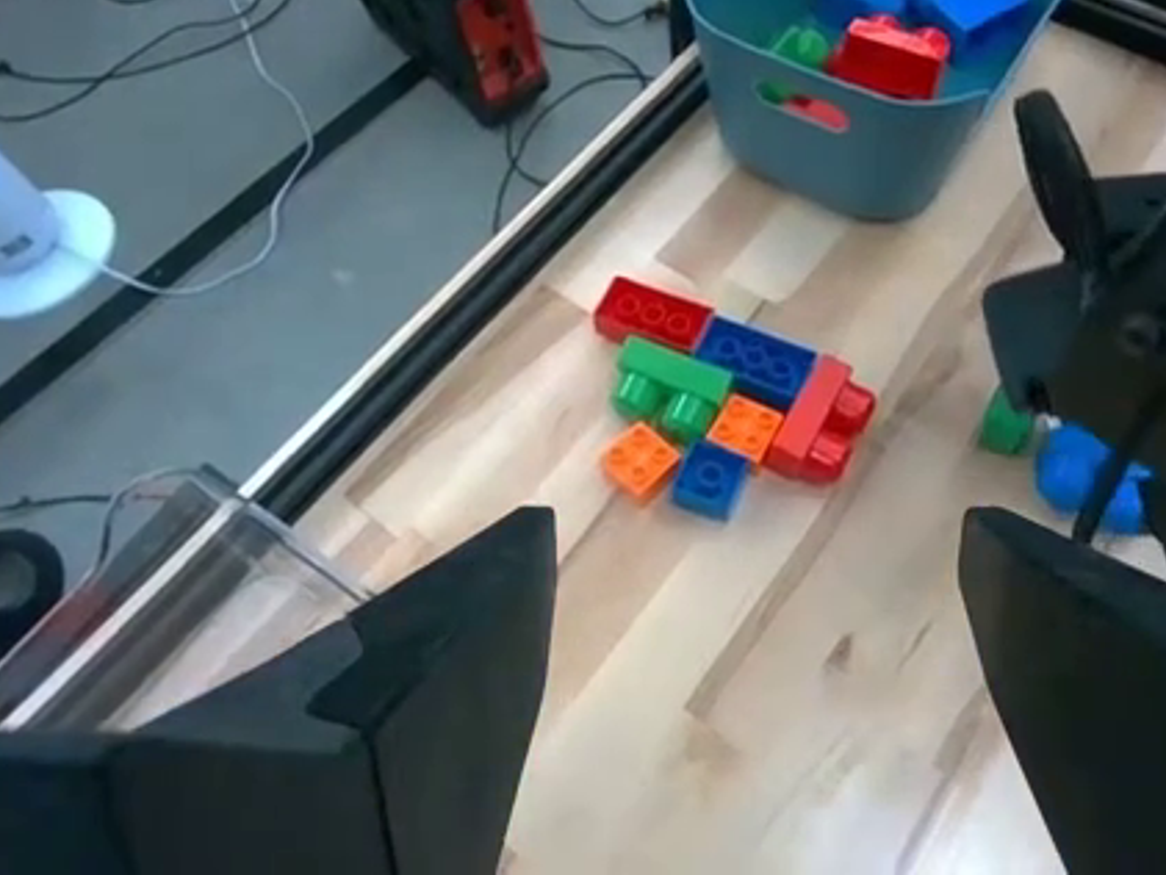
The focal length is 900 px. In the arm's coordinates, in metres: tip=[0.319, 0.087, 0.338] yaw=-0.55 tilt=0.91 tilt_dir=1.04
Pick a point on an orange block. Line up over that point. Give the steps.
Orange block: at (638, 461)
Going straight down, the gripper lands at: (728, 832)
Error right in the picture: about -0.044 m
Error up in the picture: about 0.176 m
Picture right, in the arm's axes = (cos(yaw), sin(yaw)) = (cos(-0.55), sin(-0.55)) = (0.853, -0.523)
Picture up, in the arm's axes = (-sin(yaw), cos(yaw)) = (0.523, 0.853)
Move = error right * picture right + error up * picture up = -0.044 * (0.853, -0.523) + 0.176 * (0.523, 0.853) = (0.055, 0.173) m
Target = tip + move = (0.319, 0.087) + (0.055, 0.173) = (0.374, 0.260) m
Distance to move = sqrt(0.055^2 + 0.173^2) = 0.182 m
Lined up before the move (within 0.02 m)? 0.182 >= 0.02, so no
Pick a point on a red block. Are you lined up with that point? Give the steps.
Red block: at (638, 308)
Going straight down, the gripper lands at: (728, 832)
Error right in the picture: about -0.046 m
Error up in the picture: about 0.270 m
Picture right, in the arm's axes = (cos(yaw), sin(yaw)) = (cos(-0.55), sin(-0.55)) = (0.853, -0.523)
Picture up, in the arm's axes = (-sin(yaw), cos(yaw)) = (0.523, 0.853)
Move = error right * picture right + error up * picture up = -0.046 * (0.853, -0.523) + 0.270 * (0.523, 0.853) = (0.102, 0.254) m
Target = tip + move = (0.319, 0.087) + (0.102, 0.254) = (0.421, 0.341) m
Distance to move = sqrt(0.102^2 + 0.254^2) = 0.274 m
Lined up (within 0.02 m)? 0.274 >= 0.02, so no
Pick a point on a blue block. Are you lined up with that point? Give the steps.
Blue block: at (768, 364)
Going straight down, the gripper lands at: (728, 832)
Error right in the picture: about 0.027 m
Error up in the picture: about 0.231 m
Picture right, in the arm's axes = (cos(yaw), sin(yaw)) = (cos(-0.55), sin(-0.55)) = (0.853, -0.523)
Picture up, in the arm's axes = (-sin(yaw), cos(yaw)) = (0.523, 0.853)
Move = error right * picture right + error up * picture up = 0.027 * (0.853, -0.523) + 0.231 * (0.523, 0.853) = (0.144, 0.183) m
Target = tip + move = (0.319, 0.087) + (0.144, 0.183) = (0.463, 0.270) m
Distance to move = sqrt(0.144^2 + 0.183^2) = 0.233 m
Lined up (within 0.02 m)? 0.233 >= 0.02, so no
